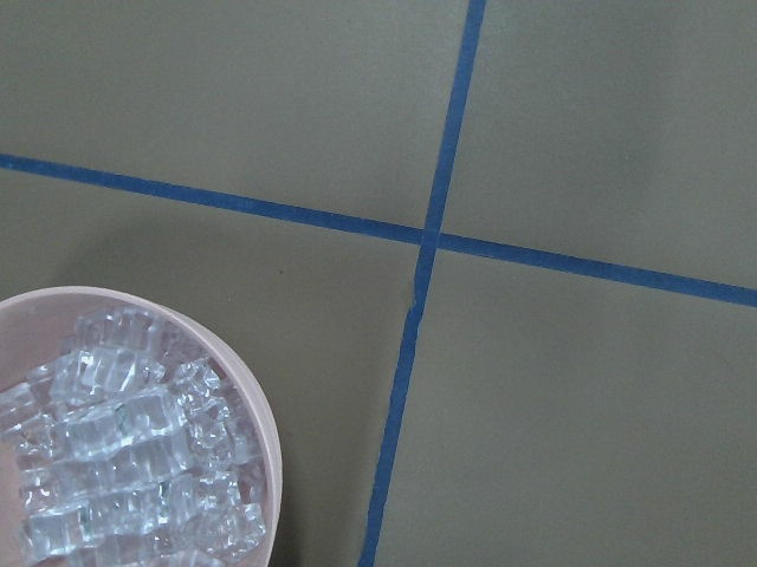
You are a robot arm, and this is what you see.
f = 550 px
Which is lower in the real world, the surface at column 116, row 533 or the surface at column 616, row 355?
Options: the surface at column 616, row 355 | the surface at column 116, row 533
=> the surface at column 616, row 355
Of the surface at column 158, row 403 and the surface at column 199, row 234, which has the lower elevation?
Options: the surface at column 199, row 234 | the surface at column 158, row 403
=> the surface at column 199, row 234
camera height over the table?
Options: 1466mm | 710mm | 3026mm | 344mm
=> 344mm
